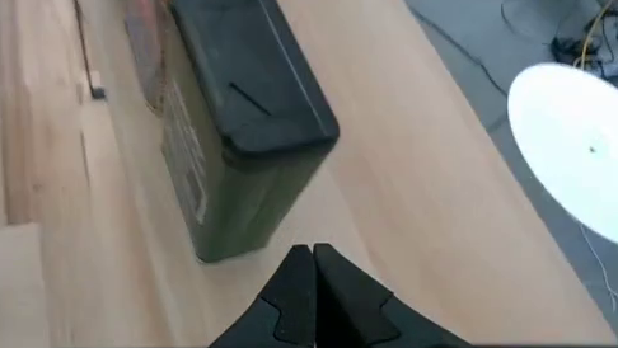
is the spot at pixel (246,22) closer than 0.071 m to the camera no
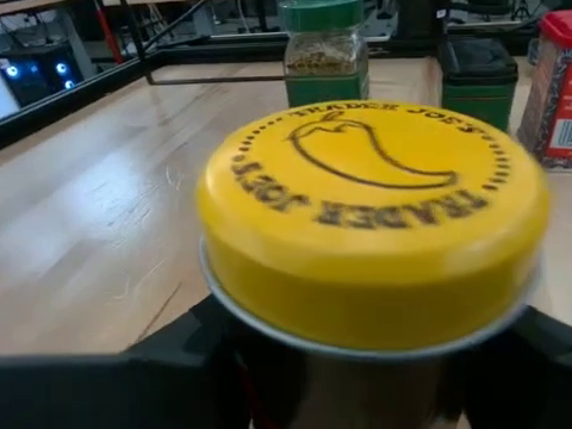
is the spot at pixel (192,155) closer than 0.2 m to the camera no
